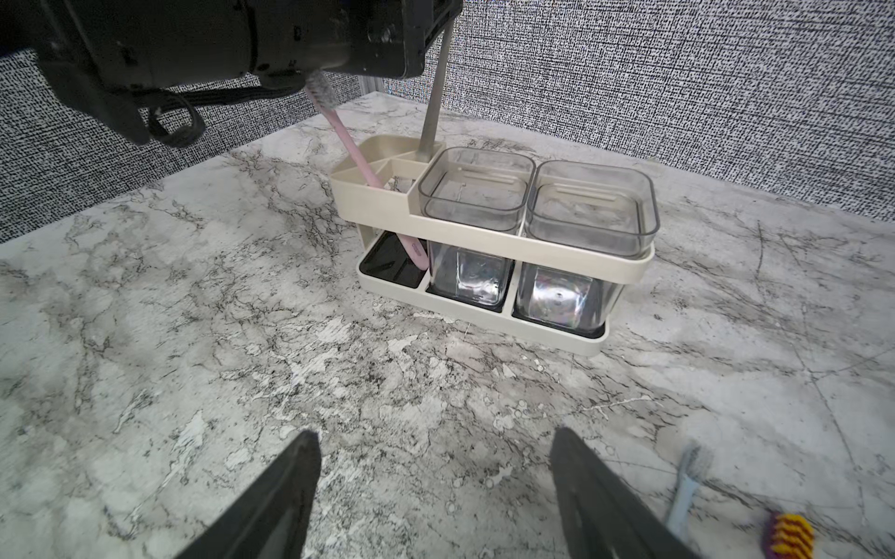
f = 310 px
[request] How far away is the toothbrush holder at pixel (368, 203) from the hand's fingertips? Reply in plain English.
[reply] Distance from the fingertips to the toothbrush holder at pixel (368, 203): 17.5 centimeters.
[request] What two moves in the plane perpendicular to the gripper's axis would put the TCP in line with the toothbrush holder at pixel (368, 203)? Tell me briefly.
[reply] You'd move 5.1 centimeters to the left and 2.7 centimeters up.
